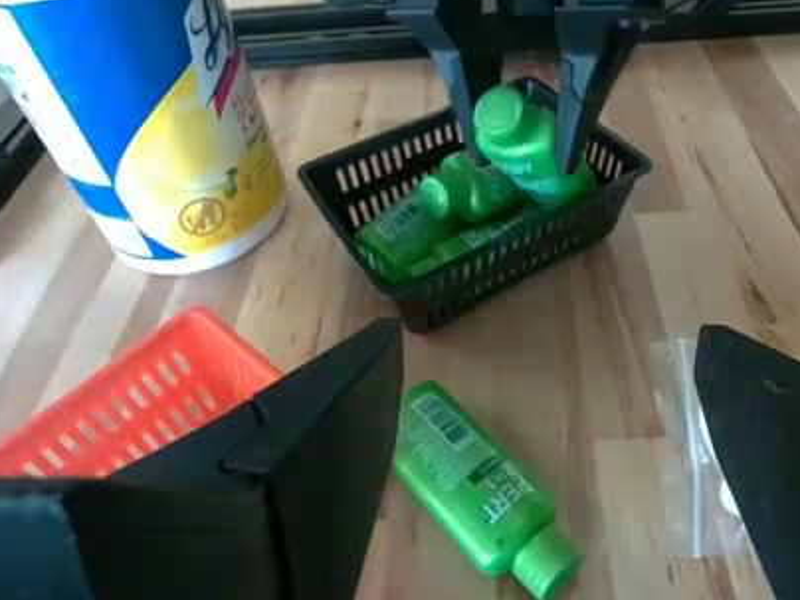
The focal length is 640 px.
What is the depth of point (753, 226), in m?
0.367
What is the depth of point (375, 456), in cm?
8.9
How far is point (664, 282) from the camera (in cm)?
34.1
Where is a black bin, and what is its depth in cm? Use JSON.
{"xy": [357, 179], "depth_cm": 35.9}
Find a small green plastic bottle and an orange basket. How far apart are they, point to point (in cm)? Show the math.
Small green plastic bottle: at (466, 193), depth ≈ 32.5 cm
Orange basket: at (195, 371), depth ≈ 27.7 cm
Difference in the image plane ≈ 14.1 cm
Depth difference = 32.5 - 27.7 = 4.8 cm
Total distance = √(difference in the image plane² + depth difference²) = √(14.1² + 4.8²) = 14.9 cm
